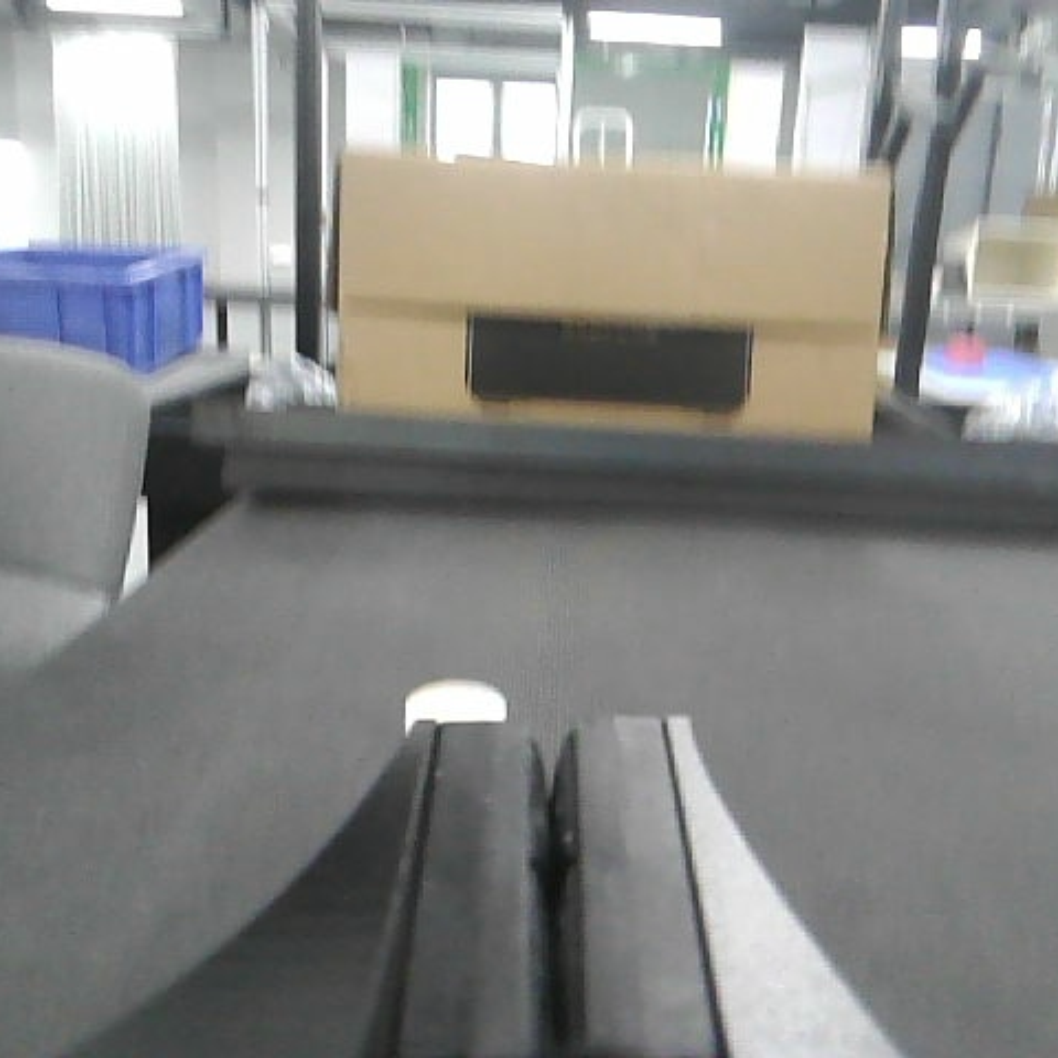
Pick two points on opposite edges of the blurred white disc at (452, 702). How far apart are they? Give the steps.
Physical size ≈ 5.2 cm
Edge pixels: (406, 708), (505, 697)
Size in pixels = √((505 − 406)² + (708 − 697)²) = 100 px
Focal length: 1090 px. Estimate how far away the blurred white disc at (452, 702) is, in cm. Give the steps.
Depth = focal length × physical size ÷ size in pixels = 1090 × 5.2 ÷ 100 = 56.7 cm
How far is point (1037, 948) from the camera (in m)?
0.391
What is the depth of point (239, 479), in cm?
95.9
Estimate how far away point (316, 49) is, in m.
1.570
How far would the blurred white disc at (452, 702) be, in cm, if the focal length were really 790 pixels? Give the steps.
Depth = focal length × physical size ÷ size in pixels = 790 × 5.2 ÷ 100 = 41.1 cm
